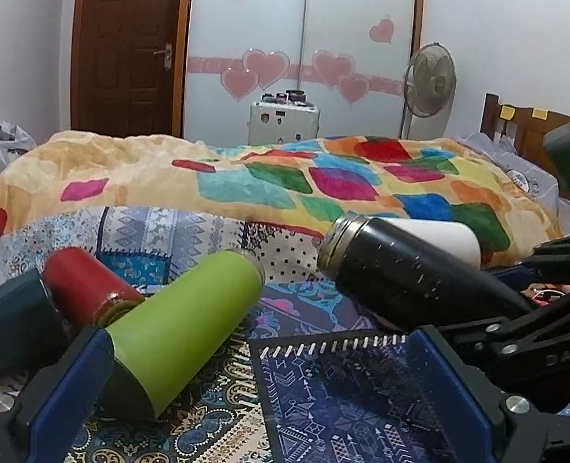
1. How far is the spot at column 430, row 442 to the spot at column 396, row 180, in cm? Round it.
81
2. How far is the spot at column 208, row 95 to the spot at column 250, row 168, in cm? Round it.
146
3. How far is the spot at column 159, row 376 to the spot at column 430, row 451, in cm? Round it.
18
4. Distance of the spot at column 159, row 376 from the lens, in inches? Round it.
7
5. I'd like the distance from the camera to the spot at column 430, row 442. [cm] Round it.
20
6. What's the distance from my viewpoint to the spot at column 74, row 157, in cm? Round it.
69
